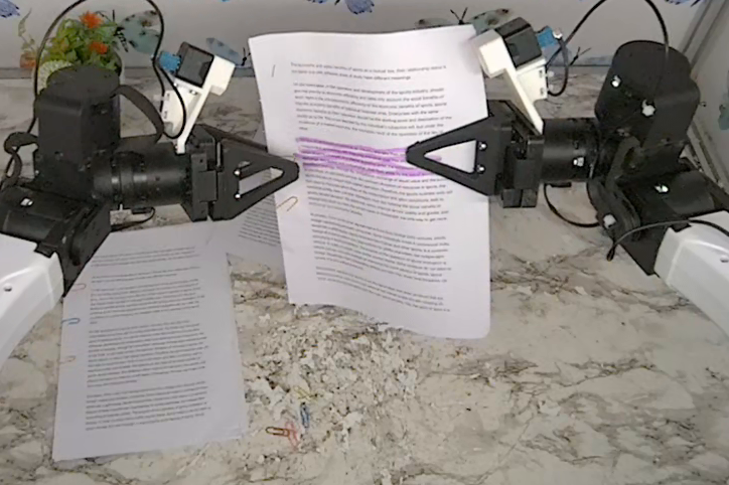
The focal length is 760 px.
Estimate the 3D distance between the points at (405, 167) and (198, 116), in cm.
18.6
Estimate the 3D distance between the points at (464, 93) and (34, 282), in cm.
37.2
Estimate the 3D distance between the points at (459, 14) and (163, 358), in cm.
68.6
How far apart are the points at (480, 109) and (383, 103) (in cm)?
8.4
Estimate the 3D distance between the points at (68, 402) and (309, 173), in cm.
42.1
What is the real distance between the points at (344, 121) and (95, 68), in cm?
22.1
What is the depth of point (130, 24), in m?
1.20
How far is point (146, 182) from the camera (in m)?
0.65
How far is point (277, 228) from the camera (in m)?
0.77
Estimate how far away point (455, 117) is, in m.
0.65
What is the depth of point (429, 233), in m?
0.69
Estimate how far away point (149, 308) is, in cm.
96.9
